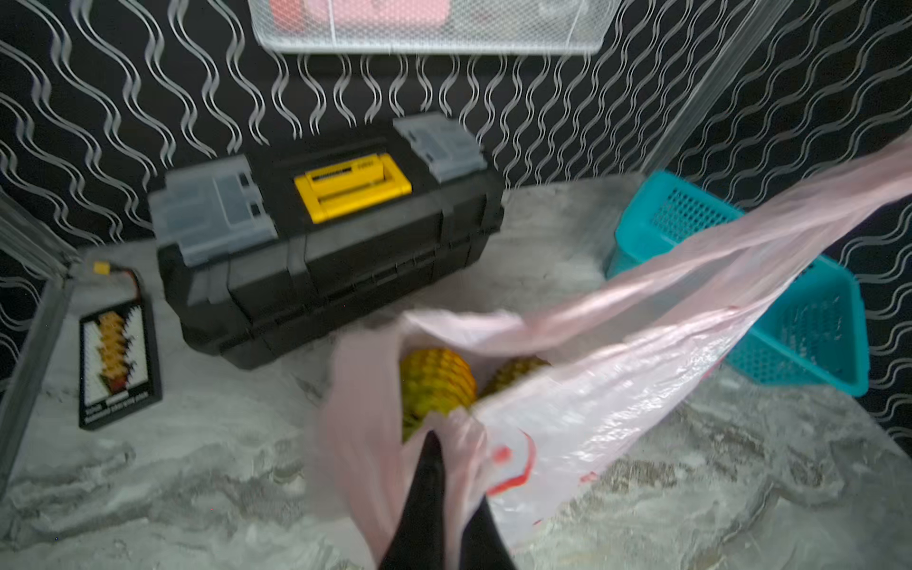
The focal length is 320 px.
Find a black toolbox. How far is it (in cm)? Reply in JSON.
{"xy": [270, 278], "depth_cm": 30.4}
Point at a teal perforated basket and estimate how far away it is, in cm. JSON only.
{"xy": [805, 343], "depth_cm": 51.6}
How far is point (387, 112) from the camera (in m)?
0.507
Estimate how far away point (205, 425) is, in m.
0.374
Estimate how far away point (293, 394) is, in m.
0.405
